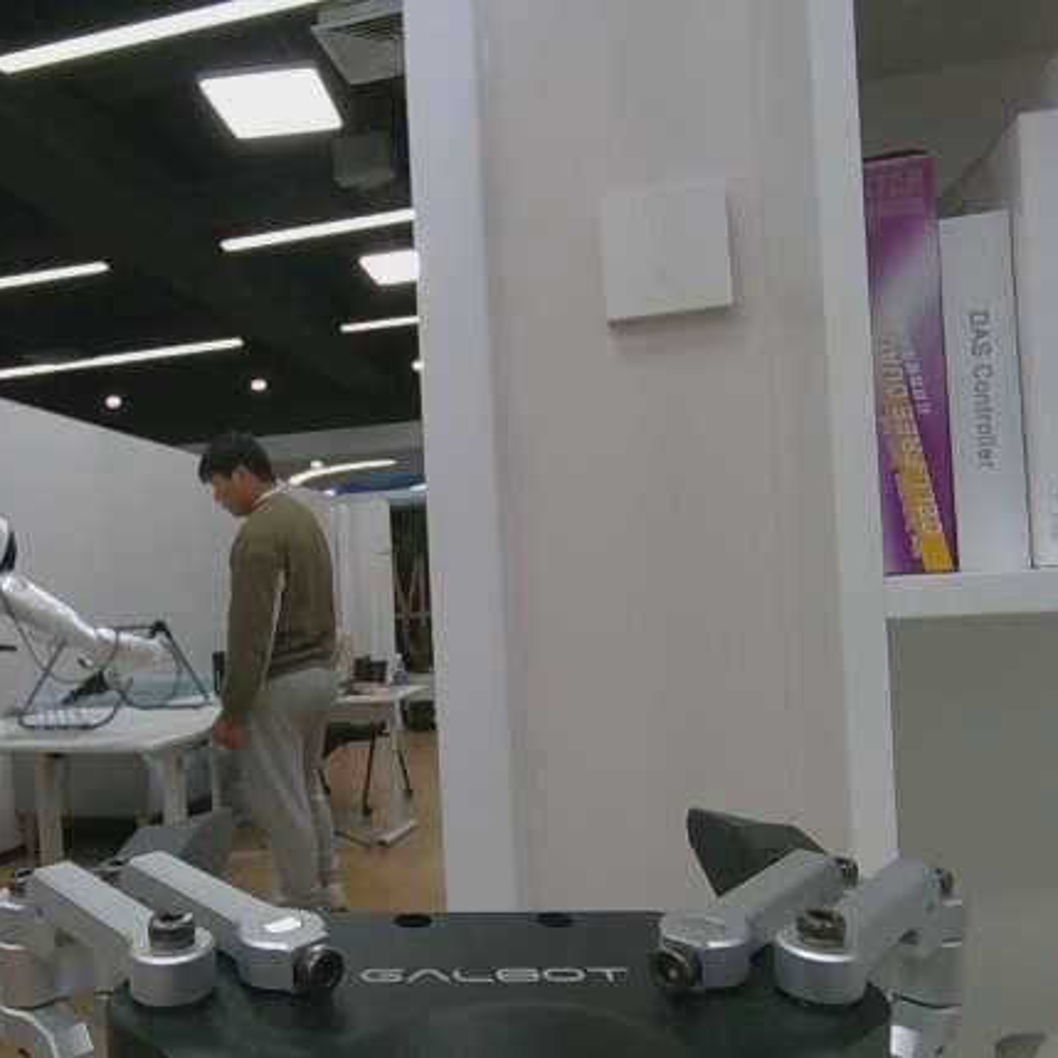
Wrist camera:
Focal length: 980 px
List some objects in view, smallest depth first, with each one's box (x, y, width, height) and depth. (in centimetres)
- white book: [940, 210, 91, 362]; 46.0 cm
- purple book: [863, 153, 94, 422]; 46.9 cm
- white wall switch: [602, 180, 133, 143]; 67.5 cm
- white table: [328, 683, 101, 163]; 486.4 cm

